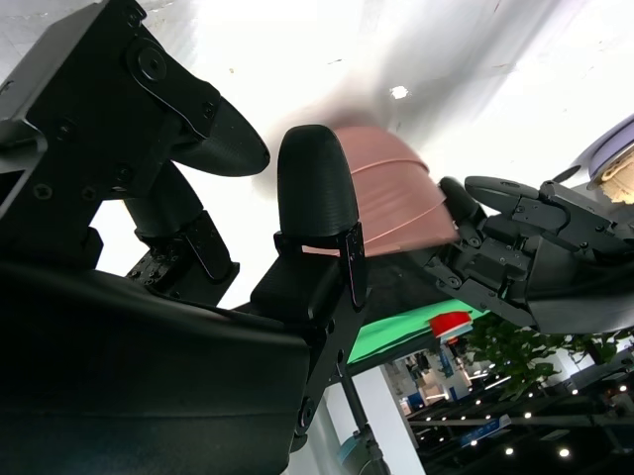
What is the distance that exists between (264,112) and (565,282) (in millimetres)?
226

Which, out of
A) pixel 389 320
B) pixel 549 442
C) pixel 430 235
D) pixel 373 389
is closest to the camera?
pixel 430 235

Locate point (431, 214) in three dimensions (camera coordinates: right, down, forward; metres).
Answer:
(0.076, -0.018, 0.266)

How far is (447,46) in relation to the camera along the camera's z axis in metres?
0.28

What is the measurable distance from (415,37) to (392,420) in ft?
6.89

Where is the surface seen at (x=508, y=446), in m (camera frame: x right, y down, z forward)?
(2.168, 2.372, 4.435)

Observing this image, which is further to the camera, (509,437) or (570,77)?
(509,437)

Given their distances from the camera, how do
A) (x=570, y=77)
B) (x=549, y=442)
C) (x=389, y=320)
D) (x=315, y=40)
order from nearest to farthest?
(x=315, y=40)
(x=570, y=77)
(x=389, y=320)
(x=549, y=442)

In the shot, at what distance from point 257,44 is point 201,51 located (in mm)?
31

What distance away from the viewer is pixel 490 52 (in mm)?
305

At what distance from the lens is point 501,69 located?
0.33 m

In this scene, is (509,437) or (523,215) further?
(509,437)

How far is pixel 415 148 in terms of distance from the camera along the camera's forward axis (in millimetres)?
397

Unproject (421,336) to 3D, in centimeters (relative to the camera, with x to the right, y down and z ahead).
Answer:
(27.9, 26.5, 107.1)

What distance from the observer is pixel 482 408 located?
471.6 cm

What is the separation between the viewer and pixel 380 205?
0.27 metres

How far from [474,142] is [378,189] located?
220mm

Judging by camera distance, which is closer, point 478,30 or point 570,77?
point 478,30

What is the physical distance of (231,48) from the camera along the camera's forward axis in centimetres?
21.5

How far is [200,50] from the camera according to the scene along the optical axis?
0.687 ft

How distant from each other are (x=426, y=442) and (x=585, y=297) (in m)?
5.55

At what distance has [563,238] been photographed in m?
0.25

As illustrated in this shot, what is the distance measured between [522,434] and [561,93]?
5.08 m
